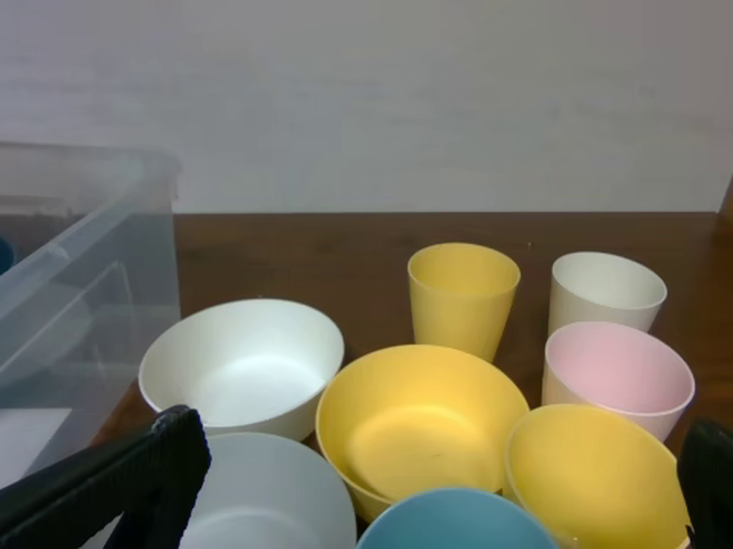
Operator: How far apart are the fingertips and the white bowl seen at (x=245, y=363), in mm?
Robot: 296
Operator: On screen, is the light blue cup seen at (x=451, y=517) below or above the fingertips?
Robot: Below.
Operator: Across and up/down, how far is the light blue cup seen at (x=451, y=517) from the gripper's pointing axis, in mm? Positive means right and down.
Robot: [6, 97]
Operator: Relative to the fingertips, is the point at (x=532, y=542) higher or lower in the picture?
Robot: Lower.
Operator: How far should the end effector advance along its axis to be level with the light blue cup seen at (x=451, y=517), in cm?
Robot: 6
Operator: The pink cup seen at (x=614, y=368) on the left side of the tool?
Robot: Nope.
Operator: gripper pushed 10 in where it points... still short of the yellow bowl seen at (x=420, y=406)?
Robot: Nope.
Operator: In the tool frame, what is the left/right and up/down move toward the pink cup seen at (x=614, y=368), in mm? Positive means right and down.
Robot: [110, 110]
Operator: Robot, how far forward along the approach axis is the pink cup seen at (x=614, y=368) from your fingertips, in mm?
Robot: 184
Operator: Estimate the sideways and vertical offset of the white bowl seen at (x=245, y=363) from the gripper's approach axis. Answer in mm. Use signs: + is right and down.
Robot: [-138, 136]
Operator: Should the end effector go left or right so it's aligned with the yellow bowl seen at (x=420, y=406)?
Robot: left
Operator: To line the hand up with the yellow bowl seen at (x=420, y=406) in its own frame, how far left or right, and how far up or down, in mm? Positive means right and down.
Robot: [-11, 150]
